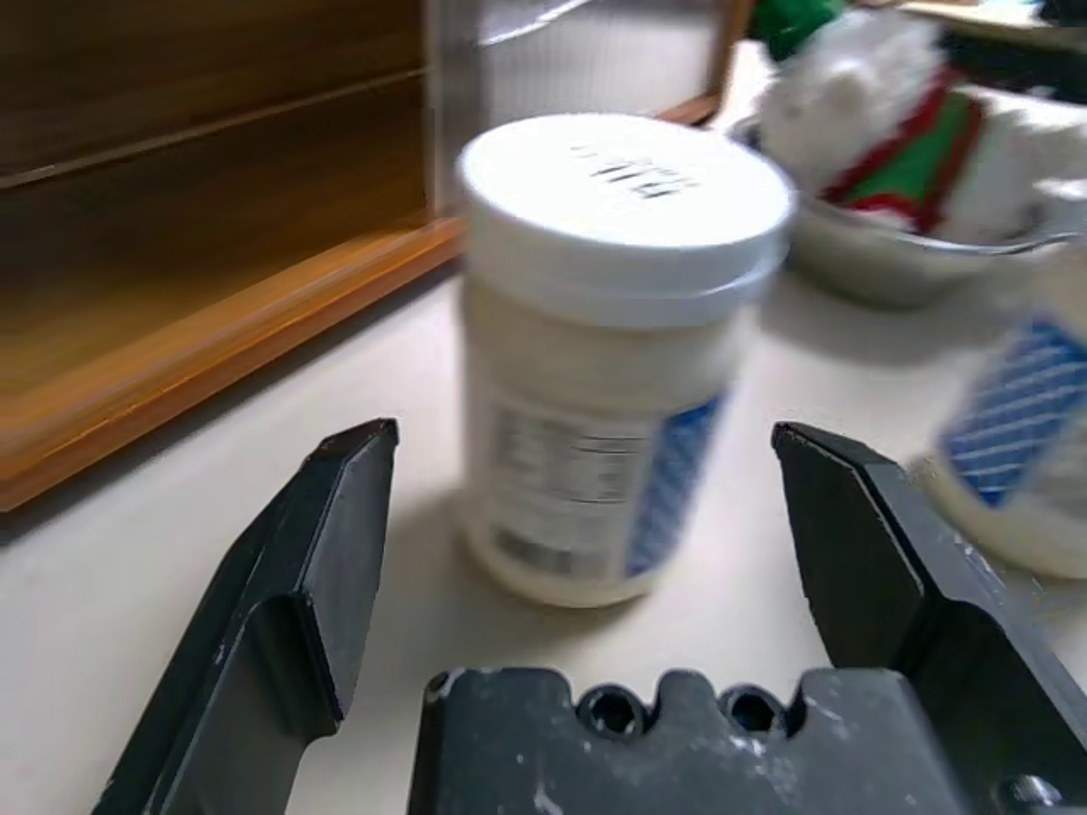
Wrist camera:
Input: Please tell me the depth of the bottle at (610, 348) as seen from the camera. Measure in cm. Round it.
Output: 11 centimetres
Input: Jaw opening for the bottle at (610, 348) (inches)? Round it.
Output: 2 inches
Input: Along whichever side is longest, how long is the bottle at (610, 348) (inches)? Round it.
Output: 4 inches
